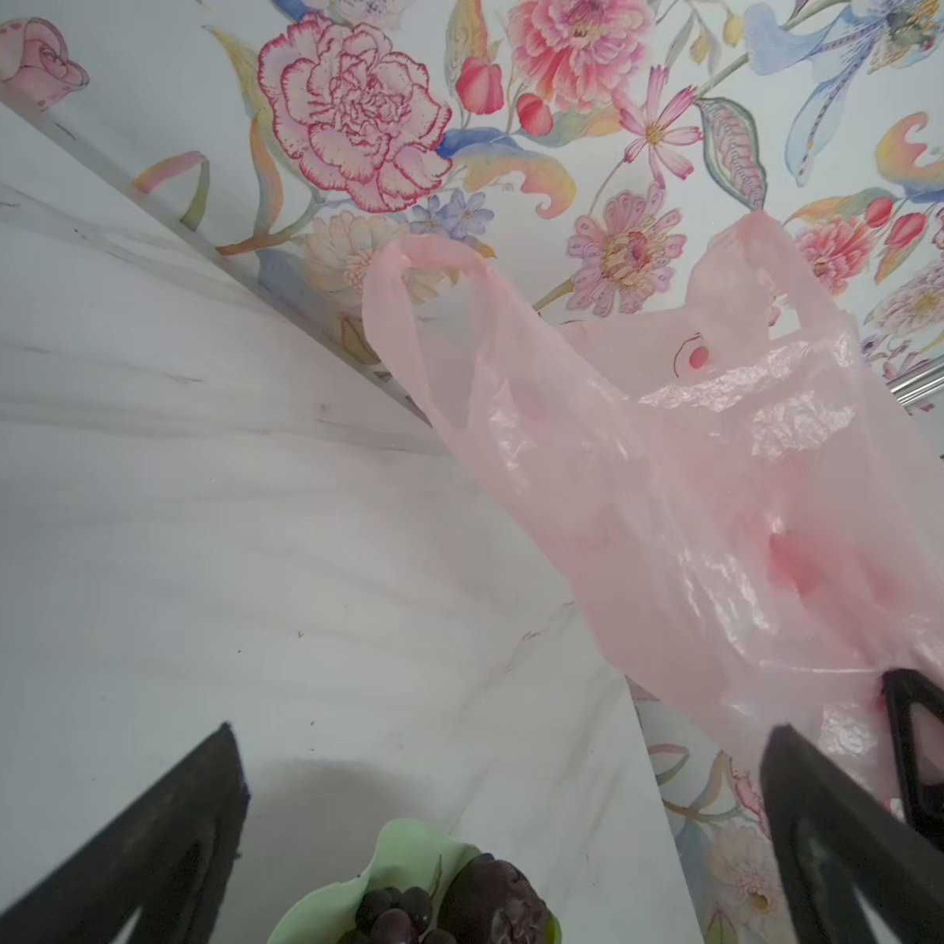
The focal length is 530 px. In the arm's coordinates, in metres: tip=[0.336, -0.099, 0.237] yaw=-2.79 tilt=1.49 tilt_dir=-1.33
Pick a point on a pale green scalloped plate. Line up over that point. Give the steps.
Pale green scalloped plate: at (420, 857)
Where the gripper would land: left of the image
Offset right in the image ≈ 0.160 m
Offset up in the image ≈ 0.070 m
Image right, in the arm's axes = (cos(yaw), sin(yaw)) = (cos(-2.79), sin(-2.79)) = (-0.939, -0.344)
Image up, in the arm's axes = (-sin(yaw), cos(yaw)) = (0.344, -0.939)
Move = offset right × image right + offset up × image up = 0.160 × (-0.939, -0.344) + 0.070 × (0.344, -0.939) = (-0.126, -0.121) m
Target = tip + move = (0.336, -0.099) + (-0.126, -0.121) = (0.210, -0.220) m
Distance to move = √((-0.126)² + (-0.121)²) = 0.175 m
Lined up before the move (within 0.02 m)? 0.175 ≥ 0.02, so no
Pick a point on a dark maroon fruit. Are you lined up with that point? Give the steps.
Dark maroon fruit: at (414, 902)
Where the gripper would land: left of the image
Offset right in the image ≈ 0.154 m
Offset up in the image ≈ 0.049 m
Image right, in the arm's axes = (cos(yaw), sin(yaw)) = (cos(-2.79), sin(-2.79)) = (-0.939, -0.344)
Image up, in the arm's axes = (-sin(yaw), cos(yaw)) = (0.344, -0.939)
Move = offset right × image right + offset up × image up = 0.154 × (-0.939, -0.344) + 0.049 × (0.344, -0.939) = (-0.128, -0.099) m
Target = tip + move = (0.336, -0.099) + (-0.128, -0.099) = (0.208, -0.198) m
Distance to move = √((-0.128)² + (-0.099)²) = 0.162 m
Lined up (within 0.02 m)? 0.162 ≥ 0.02, so no
